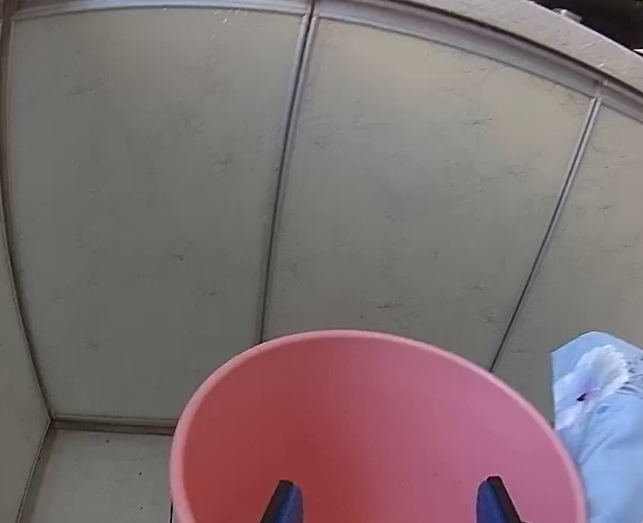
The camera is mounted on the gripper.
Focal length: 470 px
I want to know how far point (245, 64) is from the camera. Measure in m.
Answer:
0.519
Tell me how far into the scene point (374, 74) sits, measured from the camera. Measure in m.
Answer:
0.539
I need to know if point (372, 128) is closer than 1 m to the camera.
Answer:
Yes
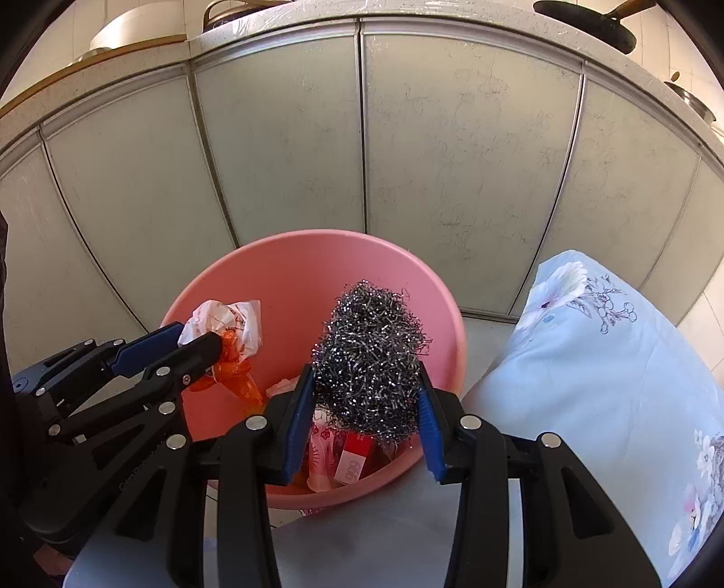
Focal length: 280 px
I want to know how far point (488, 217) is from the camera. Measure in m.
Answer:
0.519
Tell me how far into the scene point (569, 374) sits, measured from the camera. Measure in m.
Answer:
0.145
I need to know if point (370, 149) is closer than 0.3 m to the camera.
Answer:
No
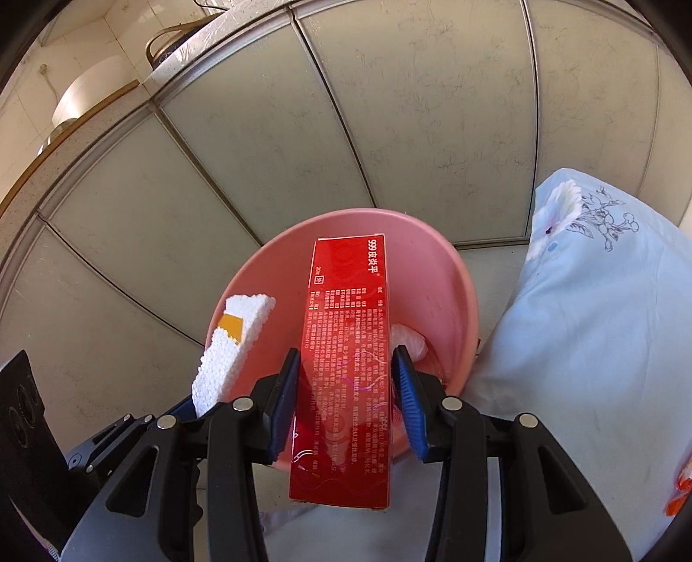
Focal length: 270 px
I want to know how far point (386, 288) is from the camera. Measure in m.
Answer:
0.129
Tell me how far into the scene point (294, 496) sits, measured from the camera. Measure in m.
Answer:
0.081
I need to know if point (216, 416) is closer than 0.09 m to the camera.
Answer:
Yes
